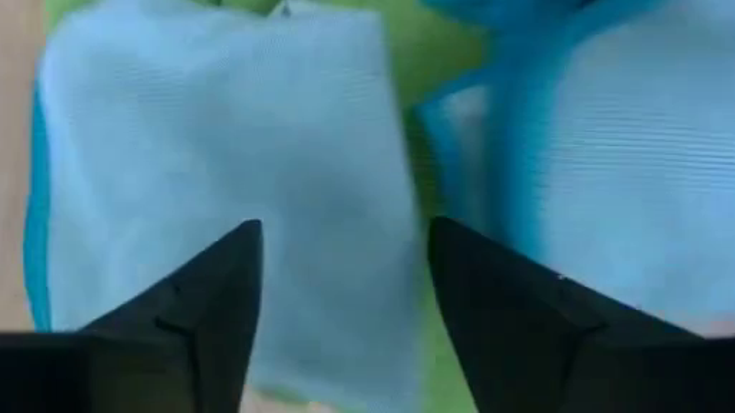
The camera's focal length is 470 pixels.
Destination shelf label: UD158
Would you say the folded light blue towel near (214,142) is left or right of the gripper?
Left
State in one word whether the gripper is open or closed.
Open
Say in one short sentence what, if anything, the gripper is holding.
The gripper isn't holding anything.
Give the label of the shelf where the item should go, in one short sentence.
The item should go to the shelf labeled UD158.
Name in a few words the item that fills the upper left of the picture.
A light blue cloth
